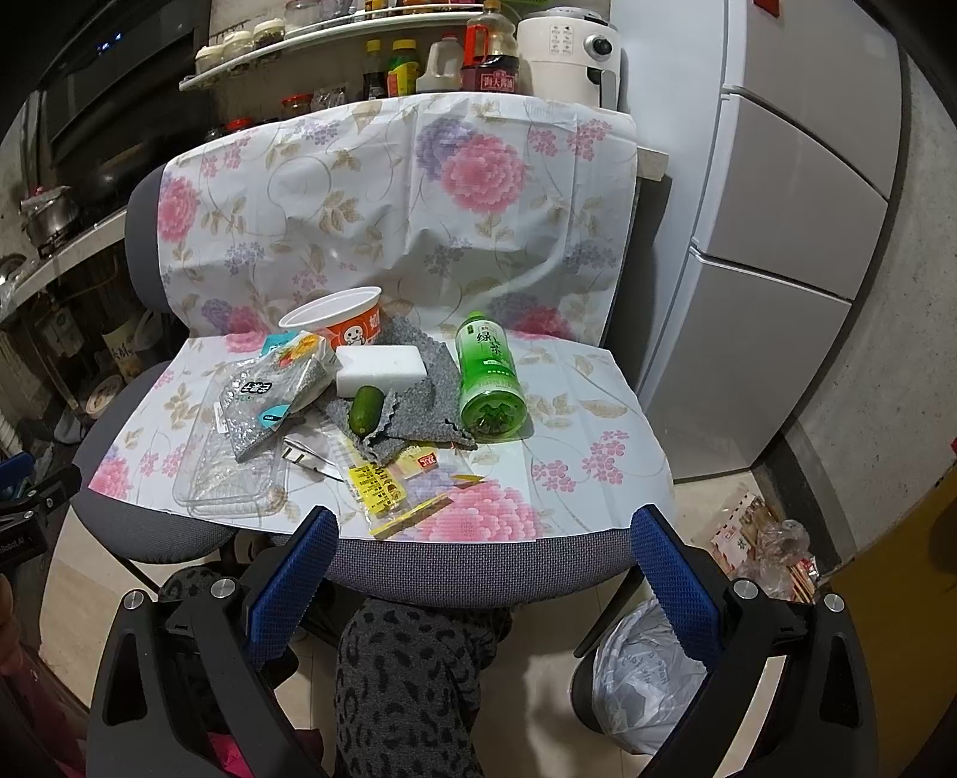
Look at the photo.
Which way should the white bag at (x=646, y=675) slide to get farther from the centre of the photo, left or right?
right
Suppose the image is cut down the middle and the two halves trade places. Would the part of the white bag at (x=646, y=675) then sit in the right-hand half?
no
